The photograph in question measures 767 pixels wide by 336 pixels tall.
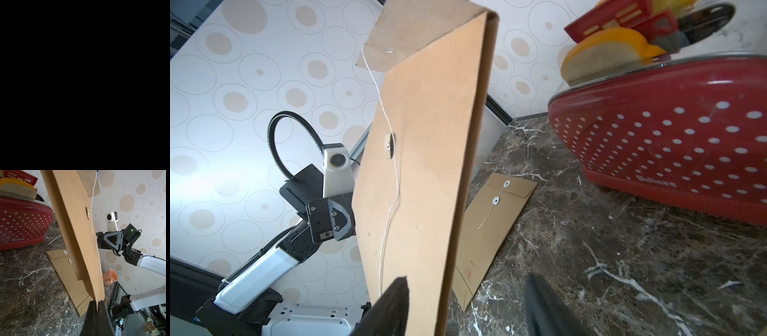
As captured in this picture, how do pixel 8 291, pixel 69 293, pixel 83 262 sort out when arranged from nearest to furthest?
1. pixel 83 262
2. pixel 8 291
3. pixel 69 293

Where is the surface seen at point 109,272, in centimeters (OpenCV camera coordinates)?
(18.4, 12.8, 61.8)

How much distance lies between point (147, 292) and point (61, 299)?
1.363 feet

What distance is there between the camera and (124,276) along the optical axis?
0.778 m

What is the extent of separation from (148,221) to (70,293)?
2.157 ft

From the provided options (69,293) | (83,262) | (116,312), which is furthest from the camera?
(116,312)

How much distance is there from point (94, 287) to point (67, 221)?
5.6 centimetres

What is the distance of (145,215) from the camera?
0.591 metres

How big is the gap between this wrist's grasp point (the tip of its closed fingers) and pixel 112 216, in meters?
0.338

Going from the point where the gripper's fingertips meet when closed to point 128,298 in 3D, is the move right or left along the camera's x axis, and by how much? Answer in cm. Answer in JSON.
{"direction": "right", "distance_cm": 23.8}

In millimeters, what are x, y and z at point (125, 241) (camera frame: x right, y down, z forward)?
(190, -47, 390)

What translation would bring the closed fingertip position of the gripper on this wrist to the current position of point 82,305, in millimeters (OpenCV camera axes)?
(-13, 182, 354)

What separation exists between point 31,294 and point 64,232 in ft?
1.203

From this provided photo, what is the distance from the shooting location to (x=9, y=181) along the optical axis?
0.865 feet

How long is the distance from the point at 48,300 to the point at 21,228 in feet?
0.856

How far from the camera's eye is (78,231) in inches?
2.93

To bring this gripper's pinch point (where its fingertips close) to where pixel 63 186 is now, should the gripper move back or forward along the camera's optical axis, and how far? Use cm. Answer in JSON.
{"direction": "back", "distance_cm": 3.1}

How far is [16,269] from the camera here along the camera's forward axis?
376mm

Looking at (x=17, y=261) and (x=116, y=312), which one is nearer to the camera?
(x=17, y=261)

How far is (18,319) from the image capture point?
0.303 m

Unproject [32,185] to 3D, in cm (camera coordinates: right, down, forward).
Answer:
(-15.9, -20.6, 32.9)

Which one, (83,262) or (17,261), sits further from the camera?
(17,261)

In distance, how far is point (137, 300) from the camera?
1.415 ft

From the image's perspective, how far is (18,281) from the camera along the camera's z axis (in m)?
0.359

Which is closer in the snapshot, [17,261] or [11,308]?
[11,308]

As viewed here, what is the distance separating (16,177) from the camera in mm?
291

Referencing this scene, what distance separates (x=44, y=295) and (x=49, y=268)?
0.113 m
